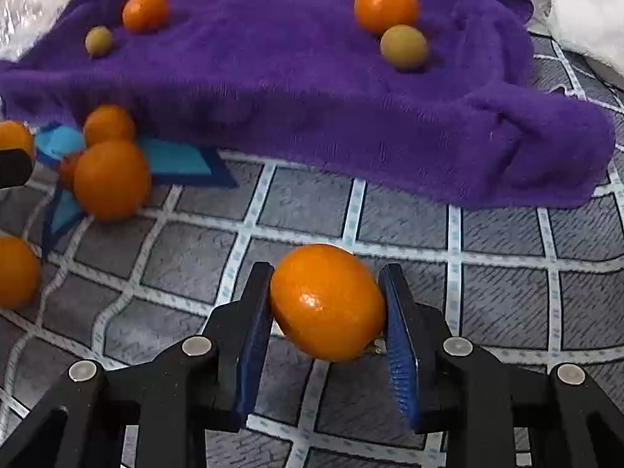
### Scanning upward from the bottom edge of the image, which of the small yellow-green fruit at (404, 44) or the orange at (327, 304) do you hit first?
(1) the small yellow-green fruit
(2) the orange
2

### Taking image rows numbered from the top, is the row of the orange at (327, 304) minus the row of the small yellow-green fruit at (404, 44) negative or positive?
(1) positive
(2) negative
1

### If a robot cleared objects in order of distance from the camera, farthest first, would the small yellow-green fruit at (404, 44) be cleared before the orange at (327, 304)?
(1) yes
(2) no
1

